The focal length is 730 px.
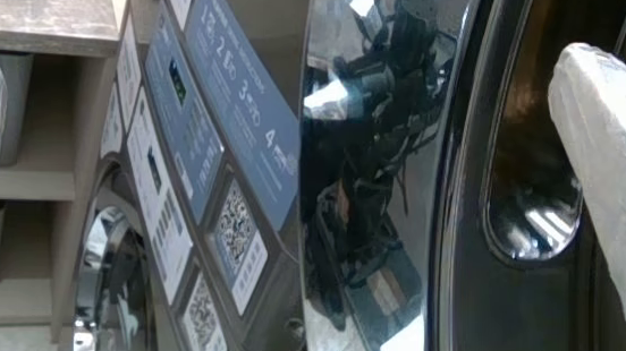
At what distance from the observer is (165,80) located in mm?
855

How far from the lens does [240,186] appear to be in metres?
0.661

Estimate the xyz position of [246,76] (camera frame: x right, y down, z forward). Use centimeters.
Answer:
(-5.9, -8.7, 63.8)

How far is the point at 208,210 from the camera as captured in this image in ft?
2.423

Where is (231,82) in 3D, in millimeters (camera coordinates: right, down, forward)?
(-75, -86, 668)

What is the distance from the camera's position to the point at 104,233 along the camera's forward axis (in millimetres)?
1210

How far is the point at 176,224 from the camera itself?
2.669 feet

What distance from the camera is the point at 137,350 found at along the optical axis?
1.031 meters

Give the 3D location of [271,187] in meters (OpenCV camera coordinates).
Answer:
(-0.036, 0.009, 0.609)

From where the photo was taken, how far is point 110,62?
4.025ft

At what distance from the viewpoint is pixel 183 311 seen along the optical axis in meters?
0.815

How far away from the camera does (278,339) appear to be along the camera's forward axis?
25.56 inches
